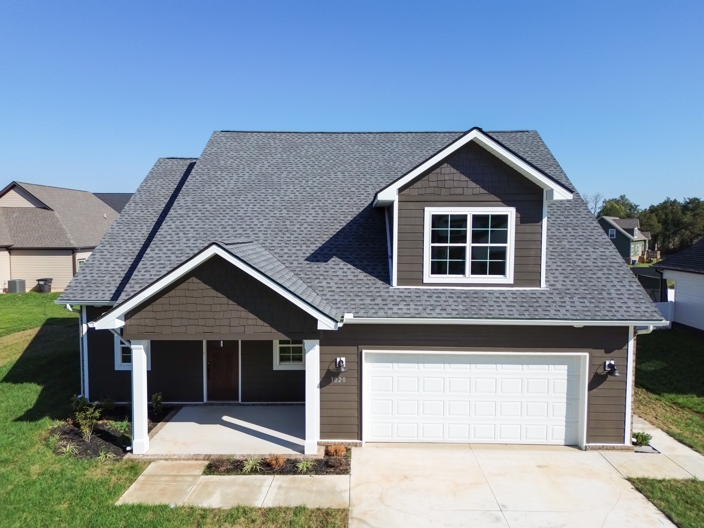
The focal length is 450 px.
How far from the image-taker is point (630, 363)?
33.0ft

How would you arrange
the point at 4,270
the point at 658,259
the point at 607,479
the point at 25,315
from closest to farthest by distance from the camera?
1. the point at 607,479
2. the point at 25,315
3. the point at 4,270
4. the point at 658,259

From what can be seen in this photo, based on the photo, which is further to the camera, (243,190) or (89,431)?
(243,190)

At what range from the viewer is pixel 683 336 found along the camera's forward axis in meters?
18.7

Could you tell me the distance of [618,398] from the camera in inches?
395

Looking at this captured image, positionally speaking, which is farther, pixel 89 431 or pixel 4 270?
pixel 4 270

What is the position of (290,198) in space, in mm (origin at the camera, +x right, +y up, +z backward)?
(-1847, 1961, -13664)

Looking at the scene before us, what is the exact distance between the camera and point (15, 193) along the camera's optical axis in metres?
32.5

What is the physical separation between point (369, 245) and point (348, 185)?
9.39ft

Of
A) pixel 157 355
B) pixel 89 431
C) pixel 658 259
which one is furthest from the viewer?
pixel 658 259

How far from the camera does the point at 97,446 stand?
9.97m

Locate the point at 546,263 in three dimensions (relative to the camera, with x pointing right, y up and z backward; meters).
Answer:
(4.80, 0.02, -11.21)

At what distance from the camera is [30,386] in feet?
44.3

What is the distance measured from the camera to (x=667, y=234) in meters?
68.6

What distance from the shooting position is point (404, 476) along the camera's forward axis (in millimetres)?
8859

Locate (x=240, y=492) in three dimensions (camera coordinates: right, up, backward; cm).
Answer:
(-203, -415, -823)

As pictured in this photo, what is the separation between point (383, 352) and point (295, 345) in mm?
3219

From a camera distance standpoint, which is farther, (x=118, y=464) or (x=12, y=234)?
(x=12, y=234)

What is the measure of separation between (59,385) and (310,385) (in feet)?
28.9

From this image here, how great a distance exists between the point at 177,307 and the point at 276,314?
2069 mm

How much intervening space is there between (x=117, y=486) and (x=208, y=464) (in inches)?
66.0

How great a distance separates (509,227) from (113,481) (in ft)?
32.1

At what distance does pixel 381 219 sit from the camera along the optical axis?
1280 cm
